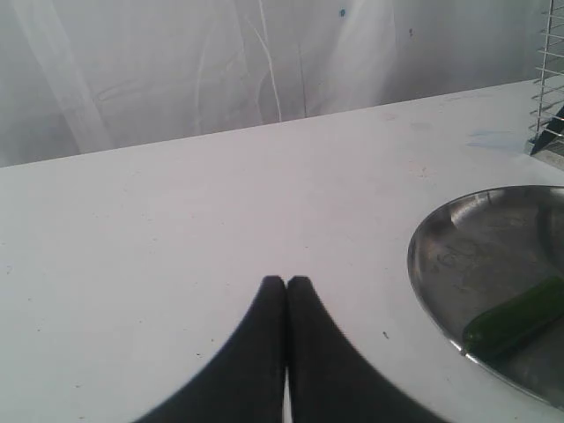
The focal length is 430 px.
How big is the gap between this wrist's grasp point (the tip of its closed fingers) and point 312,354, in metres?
0.041

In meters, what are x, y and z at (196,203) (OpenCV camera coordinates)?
(-0.102, 0.014, 0.523)

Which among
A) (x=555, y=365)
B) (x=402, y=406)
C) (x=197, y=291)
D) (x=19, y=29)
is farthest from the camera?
(x=19, y=29)

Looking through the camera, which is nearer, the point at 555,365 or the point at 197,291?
the point at 555,365

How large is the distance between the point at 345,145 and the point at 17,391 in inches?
18.43

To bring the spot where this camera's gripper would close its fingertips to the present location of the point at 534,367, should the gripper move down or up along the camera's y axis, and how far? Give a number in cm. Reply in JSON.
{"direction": "down", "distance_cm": 8.0}

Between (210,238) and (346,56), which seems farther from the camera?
(346,56)

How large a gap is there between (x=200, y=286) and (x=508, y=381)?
244mm

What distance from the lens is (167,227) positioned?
48.2 centimetres

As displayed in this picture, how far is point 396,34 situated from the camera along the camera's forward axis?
0.709 metres

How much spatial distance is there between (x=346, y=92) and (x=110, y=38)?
0.387m

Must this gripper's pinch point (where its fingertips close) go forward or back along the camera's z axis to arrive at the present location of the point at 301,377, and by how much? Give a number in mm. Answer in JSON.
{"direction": "back", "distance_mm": 48}

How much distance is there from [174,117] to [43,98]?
0.663ft

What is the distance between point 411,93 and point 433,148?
0.717 ft

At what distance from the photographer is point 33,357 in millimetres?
339

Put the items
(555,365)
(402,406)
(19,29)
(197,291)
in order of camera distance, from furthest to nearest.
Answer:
(19,29) → (197,291) → (555,365) → (402,406)

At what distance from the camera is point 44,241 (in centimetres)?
48.7

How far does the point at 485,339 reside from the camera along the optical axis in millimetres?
287

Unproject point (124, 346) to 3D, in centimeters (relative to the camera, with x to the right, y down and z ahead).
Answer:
(-12.0, 11.9, 33.7)

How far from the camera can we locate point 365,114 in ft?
2.385

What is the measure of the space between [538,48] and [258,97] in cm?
48.5

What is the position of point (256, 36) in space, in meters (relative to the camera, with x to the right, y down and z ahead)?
(-0.037, -0.244, 0.685)

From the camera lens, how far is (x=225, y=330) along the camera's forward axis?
13.34 inches

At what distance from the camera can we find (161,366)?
317mm

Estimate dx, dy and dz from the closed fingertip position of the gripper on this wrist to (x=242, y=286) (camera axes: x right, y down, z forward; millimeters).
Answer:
(-35, 51, 261)

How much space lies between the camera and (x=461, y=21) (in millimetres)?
710

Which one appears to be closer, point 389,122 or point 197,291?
point 197,291
